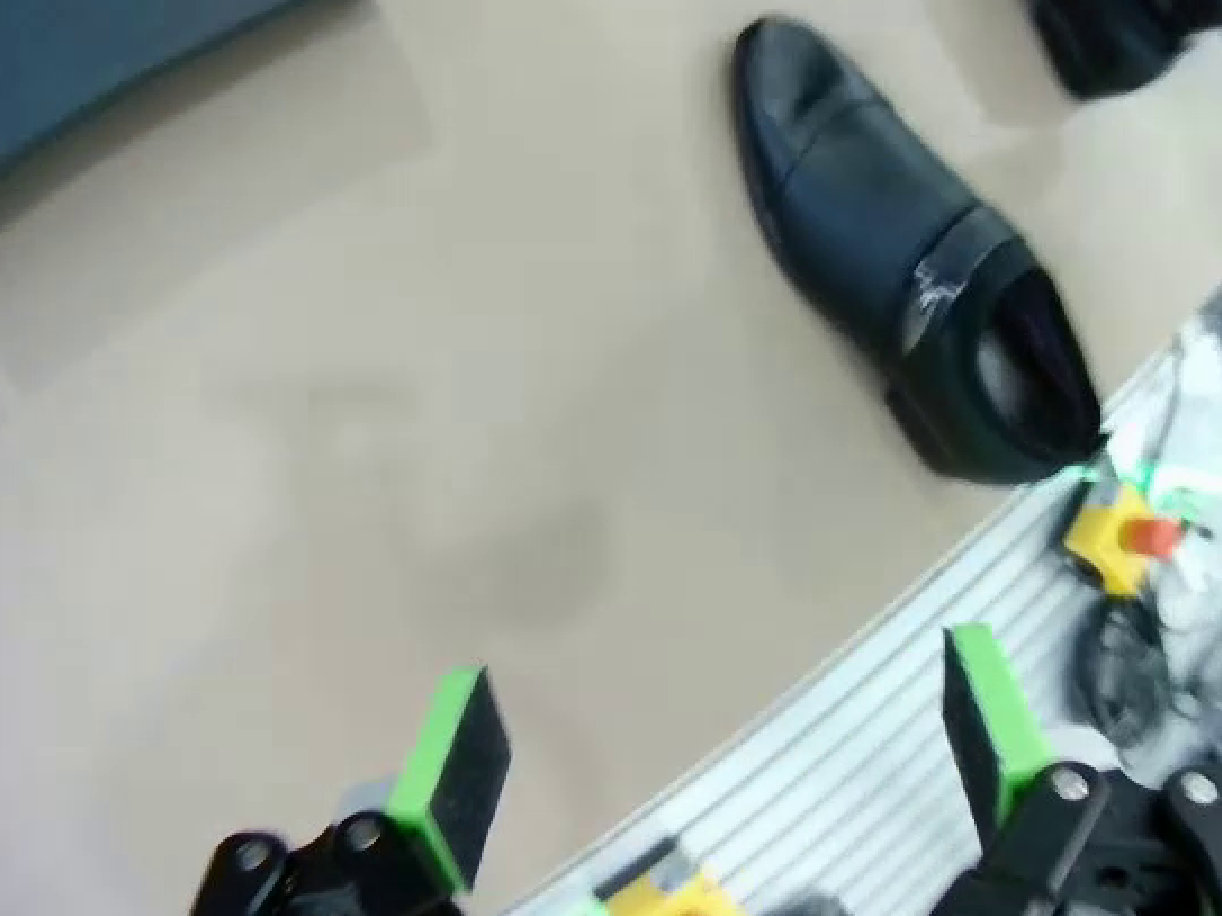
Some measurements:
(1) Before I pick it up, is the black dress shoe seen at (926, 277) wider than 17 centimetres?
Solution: no
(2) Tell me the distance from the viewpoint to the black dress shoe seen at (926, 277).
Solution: About 0.359 metres.
